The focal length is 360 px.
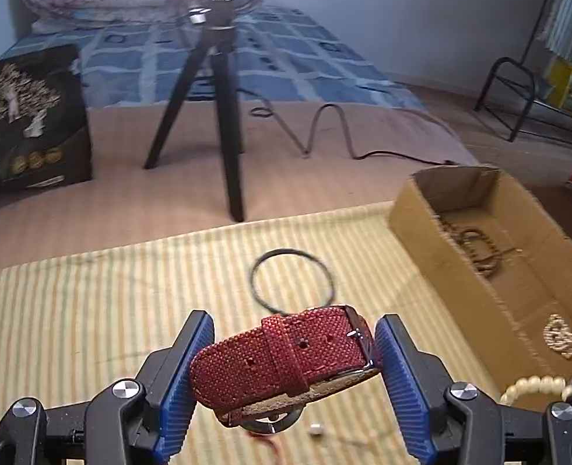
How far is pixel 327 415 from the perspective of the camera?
21.6cm

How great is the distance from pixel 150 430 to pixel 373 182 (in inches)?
15.60

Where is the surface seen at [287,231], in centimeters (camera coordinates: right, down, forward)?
(0.2, -0.1, 33.3)

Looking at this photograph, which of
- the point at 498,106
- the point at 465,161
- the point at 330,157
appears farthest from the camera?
the point at 498,106

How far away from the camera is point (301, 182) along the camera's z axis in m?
0.399

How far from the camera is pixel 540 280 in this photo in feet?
1.112

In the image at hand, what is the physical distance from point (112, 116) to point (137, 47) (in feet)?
1.245

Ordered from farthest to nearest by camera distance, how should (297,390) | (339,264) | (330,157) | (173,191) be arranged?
(330,157) → (173,191) → (339,264) → (297,390)

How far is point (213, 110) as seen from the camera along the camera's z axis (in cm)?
48.7

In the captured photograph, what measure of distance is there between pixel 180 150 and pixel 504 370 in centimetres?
40.3

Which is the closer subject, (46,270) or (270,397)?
(270,397)

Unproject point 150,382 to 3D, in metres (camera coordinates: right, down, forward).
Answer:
(-0.034, 0.038, 0.080)

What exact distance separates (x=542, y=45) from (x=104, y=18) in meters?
2.129

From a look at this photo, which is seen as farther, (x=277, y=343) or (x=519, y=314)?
(x=519, y=314)

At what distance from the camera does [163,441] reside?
0.066 m

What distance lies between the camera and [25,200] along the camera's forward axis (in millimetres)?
301

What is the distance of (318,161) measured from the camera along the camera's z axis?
1.425ft

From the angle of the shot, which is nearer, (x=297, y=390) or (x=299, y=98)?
(x=297, y=390)

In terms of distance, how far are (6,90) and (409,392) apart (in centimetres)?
37.6

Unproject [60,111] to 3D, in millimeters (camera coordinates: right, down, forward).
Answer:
(-216, -115, 280)

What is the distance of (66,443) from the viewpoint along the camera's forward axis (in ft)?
0.196

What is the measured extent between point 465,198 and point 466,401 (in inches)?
14.68

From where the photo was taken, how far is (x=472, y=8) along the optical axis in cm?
149.8
